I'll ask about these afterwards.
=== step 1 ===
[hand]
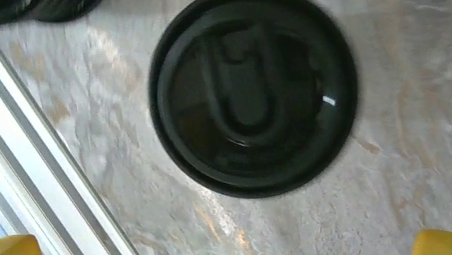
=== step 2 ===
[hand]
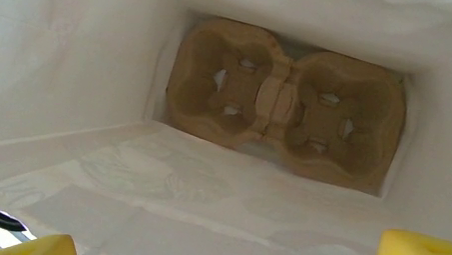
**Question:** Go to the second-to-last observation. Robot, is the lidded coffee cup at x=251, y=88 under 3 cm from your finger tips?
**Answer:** nope

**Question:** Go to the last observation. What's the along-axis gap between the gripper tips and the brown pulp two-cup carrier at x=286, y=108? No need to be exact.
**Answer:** 22 cm

